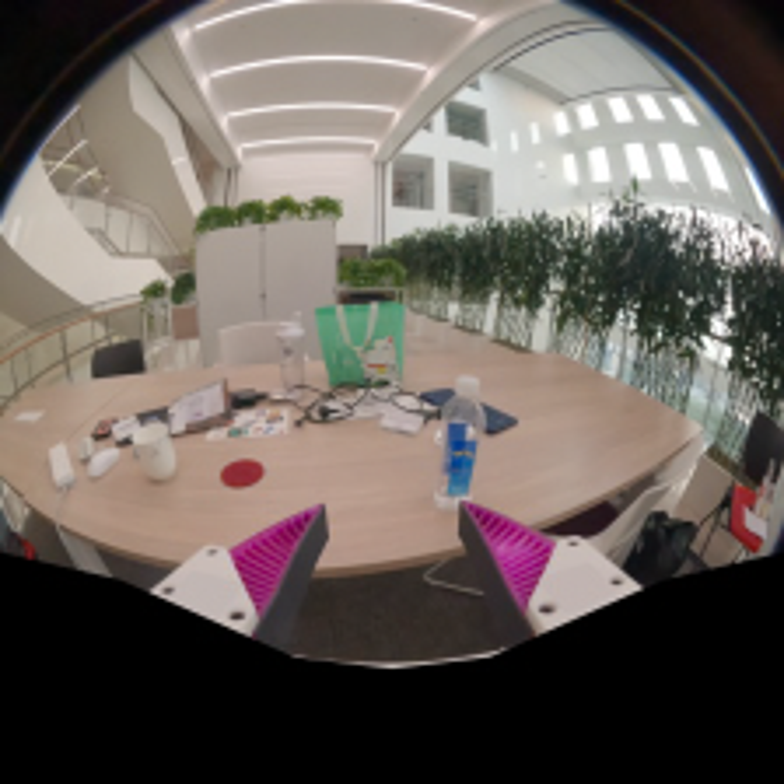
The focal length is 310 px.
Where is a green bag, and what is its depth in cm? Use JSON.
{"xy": [362, 344], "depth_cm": 90.7}
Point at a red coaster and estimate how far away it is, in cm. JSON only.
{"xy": [243, 470], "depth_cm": 51.5}
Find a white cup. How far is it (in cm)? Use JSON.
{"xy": [155, 456], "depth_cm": 41.5}
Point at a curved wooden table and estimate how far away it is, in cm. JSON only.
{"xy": [351, 509], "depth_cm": 44.6}
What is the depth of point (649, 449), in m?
0.568
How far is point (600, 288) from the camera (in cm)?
204.4
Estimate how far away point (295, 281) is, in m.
2.920
